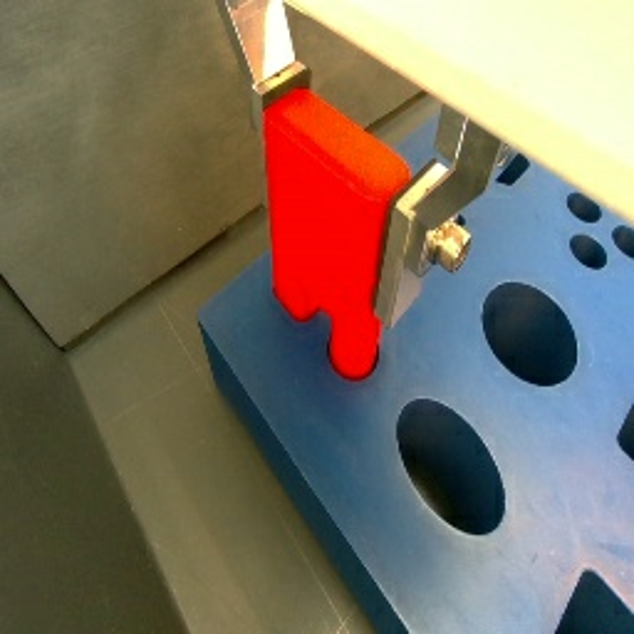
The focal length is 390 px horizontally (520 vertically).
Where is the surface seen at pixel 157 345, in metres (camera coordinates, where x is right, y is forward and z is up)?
(-0.089, 0.227, -0.011)

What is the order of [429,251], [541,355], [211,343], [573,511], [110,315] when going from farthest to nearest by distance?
[110,315], [541,355], [211,343], [573,511], [429,251]

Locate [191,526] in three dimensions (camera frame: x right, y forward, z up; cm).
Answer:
(-5.6, 18.4, -7.4)

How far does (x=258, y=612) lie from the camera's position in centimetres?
16.9

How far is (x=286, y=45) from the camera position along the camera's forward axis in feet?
0.445

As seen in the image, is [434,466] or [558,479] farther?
[434,466]

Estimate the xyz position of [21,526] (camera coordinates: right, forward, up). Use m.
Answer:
(-0.094, 0.125, -0.050)

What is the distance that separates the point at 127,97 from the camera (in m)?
0.223

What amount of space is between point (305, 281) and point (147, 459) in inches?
4.41

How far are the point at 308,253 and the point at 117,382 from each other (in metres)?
0.135

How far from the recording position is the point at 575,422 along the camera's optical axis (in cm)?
16.2

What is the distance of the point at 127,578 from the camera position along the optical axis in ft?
0.509

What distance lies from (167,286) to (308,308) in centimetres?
11.7

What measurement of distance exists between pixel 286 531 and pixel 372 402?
0.067 meters

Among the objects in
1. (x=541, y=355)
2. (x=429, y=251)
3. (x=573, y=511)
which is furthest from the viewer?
(x=541, y=355)

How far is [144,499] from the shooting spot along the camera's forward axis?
7.43 inches

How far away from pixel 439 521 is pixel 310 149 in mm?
108

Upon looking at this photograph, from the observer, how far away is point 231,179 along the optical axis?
0.848 feet

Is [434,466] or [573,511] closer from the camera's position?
[573,511]

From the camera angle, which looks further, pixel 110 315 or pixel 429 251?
pixel 110 315

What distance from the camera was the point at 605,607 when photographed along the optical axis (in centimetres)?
13.8

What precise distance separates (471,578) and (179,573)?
4.90 inches

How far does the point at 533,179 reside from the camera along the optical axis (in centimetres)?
22.9
